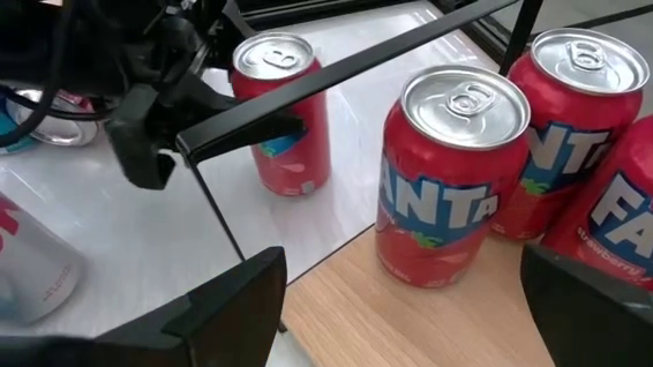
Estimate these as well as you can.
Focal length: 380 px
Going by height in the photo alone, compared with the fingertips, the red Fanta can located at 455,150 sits higher.
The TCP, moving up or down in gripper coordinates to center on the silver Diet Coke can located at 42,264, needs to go 6 centimetres down.
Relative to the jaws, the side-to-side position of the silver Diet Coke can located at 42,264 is 22 centimetres to the left.
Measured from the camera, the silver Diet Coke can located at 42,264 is 24 centimetres away.
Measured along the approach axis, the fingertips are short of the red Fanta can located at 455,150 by 5 centimetres.
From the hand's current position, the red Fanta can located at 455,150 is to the right.
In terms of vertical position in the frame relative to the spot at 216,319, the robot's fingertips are further up.
